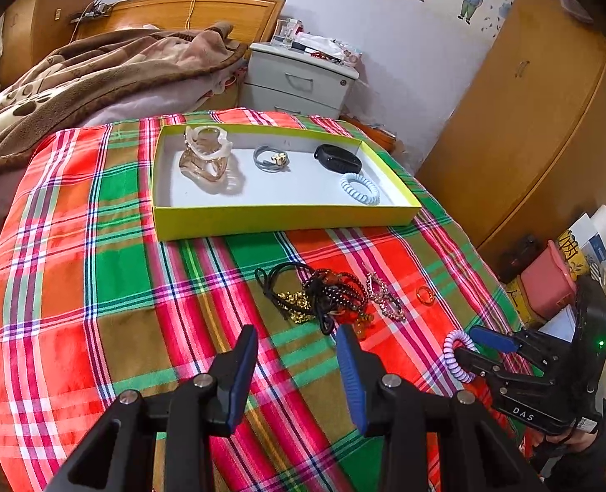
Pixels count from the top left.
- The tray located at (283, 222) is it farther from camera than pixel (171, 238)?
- Yes
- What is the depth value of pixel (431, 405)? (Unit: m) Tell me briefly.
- Looking through the camera, pixel (431, 405) is about 0.065 m away.
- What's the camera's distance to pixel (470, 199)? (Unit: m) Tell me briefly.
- Pixel (470, 199) appears at a camera distance of 0.873 m.
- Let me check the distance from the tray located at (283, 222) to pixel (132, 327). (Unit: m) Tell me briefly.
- The distance separating the tray located at (283, 222) and pixel (132, 327) is roughly 0.142 m.
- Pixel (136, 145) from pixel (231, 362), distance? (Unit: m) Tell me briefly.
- Pixel (231, 362) lies at a distance from pixel (136, 145) of about 0.292 m.
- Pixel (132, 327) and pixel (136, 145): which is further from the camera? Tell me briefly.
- Measured from the camera, the farther of pixel (132, 327) and pixel (136, 145) is pixel (136, 145).
